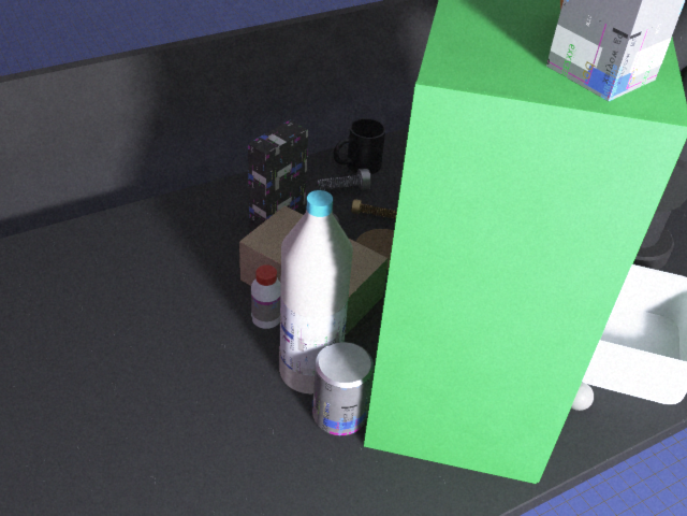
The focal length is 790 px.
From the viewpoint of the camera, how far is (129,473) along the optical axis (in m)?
0.992

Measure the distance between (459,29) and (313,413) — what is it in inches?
21.30

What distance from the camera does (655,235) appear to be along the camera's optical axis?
1.309 metres

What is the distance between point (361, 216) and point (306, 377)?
39.7cm

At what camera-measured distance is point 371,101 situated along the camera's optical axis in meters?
1.669

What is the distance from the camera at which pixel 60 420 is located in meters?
1.041

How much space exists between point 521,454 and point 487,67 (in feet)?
1.659

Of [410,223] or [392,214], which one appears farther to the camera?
[392,214]

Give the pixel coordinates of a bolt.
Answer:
(371, 210)

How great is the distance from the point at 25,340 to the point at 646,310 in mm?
942

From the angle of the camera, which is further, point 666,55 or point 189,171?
point 189,171

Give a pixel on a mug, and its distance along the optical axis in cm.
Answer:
(362, 146), 143.4 cm

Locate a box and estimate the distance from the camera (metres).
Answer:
[277, 172], 1.244 metres

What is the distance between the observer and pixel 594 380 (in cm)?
113.8

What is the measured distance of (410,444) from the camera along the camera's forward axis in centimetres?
102.0

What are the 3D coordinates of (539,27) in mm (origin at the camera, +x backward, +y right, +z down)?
(-769, 189, -222)

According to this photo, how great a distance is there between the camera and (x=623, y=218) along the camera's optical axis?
2.379 ft

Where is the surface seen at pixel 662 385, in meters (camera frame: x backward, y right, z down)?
(-1.107, 0.441, 0.176)

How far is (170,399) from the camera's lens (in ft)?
3.538

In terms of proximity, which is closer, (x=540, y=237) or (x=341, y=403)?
(x=540, y=237)
